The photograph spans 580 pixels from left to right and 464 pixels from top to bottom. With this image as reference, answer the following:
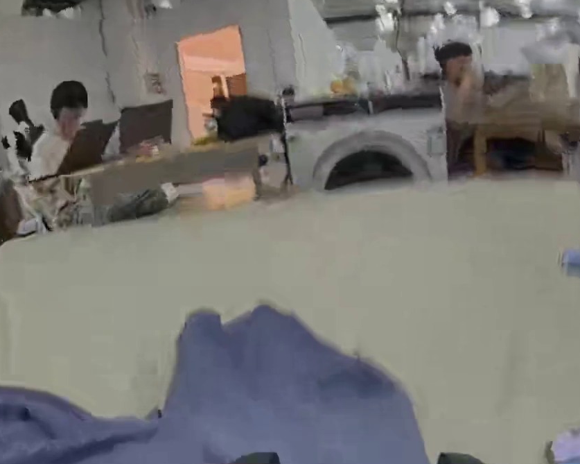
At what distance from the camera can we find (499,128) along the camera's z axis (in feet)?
4.248

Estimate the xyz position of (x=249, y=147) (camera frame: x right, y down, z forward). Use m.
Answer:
(-0.146, -0.294, 1.362)

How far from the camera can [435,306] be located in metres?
0.489

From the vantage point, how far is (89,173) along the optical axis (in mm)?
1409

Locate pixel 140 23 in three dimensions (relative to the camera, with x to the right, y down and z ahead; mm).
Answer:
(-2470, -3337, 5599)

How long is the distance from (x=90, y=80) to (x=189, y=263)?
19.824 feet

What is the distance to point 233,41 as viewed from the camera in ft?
19.538

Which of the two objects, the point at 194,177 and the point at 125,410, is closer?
the point at 125,410

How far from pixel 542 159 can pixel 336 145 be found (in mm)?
789

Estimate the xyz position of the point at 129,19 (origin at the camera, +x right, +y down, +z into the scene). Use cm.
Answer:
(-265.8, -341.7, 554.9)

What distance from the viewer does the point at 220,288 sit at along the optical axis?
63.7 centimetres

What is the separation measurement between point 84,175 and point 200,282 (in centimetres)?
101.7

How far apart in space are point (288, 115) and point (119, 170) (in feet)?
2.150

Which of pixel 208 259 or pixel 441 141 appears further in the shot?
pixel 441 141

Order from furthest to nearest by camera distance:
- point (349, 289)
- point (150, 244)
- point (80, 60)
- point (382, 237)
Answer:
1. point (80, 60)
2. point (150, 244)
3. point (382, 237)
4. point (349, 289)

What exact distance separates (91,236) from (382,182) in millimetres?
1022

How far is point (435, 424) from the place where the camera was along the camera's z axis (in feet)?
0.949

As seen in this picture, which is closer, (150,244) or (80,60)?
(150,244)

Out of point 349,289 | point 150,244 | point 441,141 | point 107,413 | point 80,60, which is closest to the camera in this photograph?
point 107,413

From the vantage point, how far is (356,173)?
143.8cm

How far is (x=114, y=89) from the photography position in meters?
5.884

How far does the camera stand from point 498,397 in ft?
0.996

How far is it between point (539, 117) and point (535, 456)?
146.0 cm
